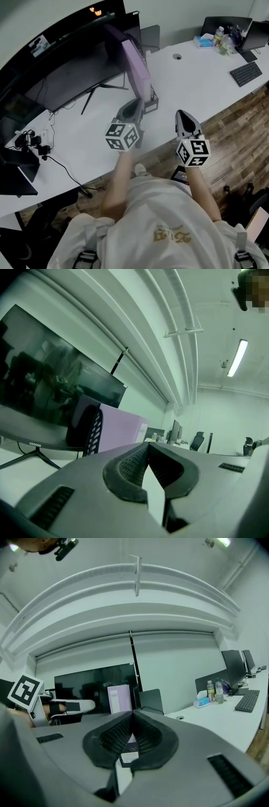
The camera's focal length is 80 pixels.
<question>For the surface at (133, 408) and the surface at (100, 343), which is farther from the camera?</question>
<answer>the surface at (133, 408)</answer>
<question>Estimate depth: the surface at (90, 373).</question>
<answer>28.5 centimeters</answer>
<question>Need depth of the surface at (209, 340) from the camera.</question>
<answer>105.3 centimeters</answer>
